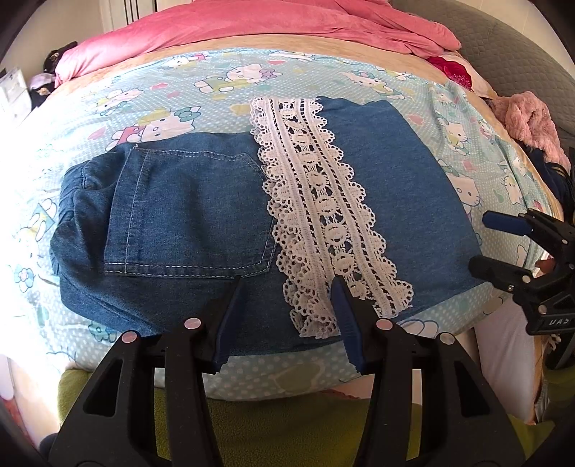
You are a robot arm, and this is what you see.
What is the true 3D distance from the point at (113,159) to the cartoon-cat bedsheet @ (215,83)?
around 22.9 centimetres

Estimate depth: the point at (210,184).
around 14.7 centimetres

